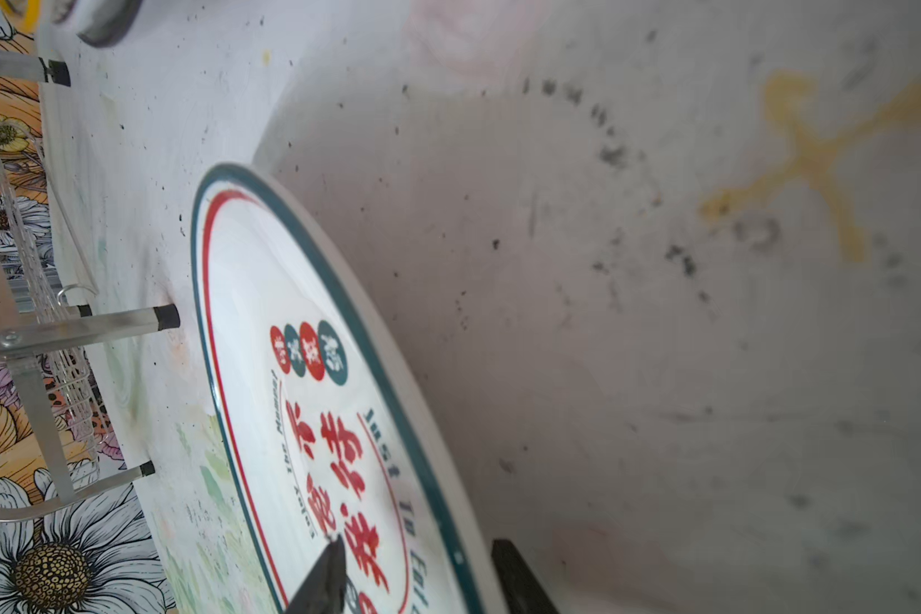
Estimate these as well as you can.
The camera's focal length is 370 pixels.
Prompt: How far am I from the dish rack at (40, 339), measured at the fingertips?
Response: Around 25.2 centimeters, I'd say.

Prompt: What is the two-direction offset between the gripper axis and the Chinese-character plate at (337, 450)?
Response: Just 2.6 centimeters to the left and 0.0 centimeters up.

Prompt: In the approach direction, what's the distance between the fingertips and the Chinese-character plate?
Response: About 3.9 centimeters.

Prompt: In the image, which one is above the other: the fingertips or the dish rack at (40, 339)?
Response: In the image, the dish rack at (40, 339) is above the fingertips.

